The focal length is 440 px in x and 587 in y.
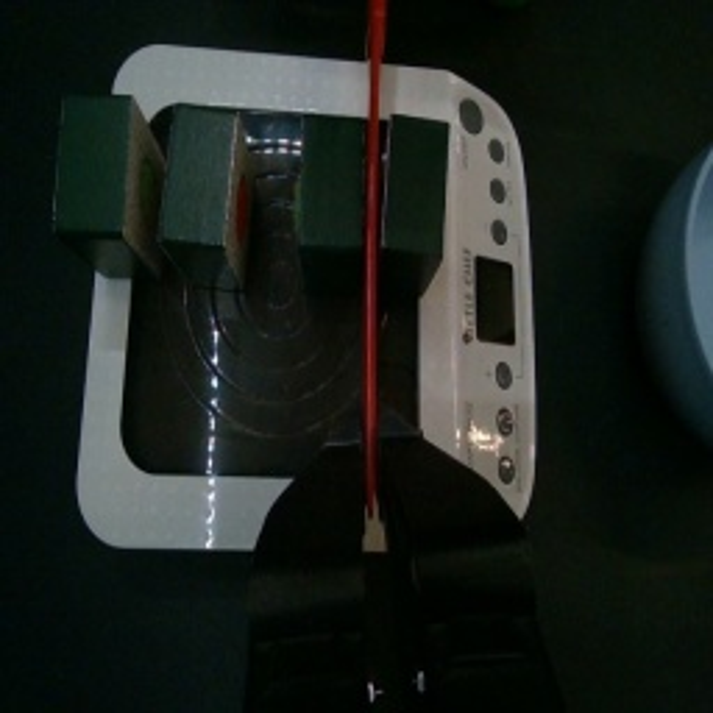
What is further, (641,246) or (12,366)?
(641,246)

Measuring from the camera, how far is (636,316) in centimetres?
20.7

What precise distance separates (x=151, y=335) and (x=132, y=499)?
50 mm

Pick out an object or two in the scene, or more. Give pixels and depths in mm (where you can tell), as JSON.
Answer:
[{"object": "sushi roll", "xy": [196, 182], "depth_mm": 145}, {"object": "white kitchen scale", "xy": [307, 419], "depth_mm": 183}, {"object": "thin red blade", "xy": [371, 252]}]

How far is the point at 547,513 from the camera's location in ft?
0.675

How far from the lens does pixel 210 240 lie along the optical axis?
0.471ft

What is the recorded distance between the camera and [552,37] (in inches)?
9.21

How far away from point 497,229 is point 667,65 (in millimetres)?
137

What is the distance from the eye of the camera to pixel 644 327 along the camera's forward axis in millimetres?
199

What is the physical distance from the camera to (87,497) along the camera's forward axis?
0.167m

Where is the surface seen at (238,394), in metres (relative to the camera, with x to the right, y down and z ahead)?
(-0.050, 0.011, 0.182)

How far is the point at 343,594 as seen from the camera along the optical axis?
71mm

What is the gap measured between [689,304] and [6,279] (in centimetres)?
29.1

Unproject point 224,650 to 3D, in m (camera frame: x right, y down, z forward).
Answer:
(-0.058, 0.095, 0.187)

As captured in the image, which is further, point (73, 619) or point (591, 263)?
point (591, 263)

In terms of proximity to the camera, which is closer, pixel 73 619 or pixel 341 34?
pixel 73 619

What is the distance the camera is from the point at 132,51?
21.2 centimetres
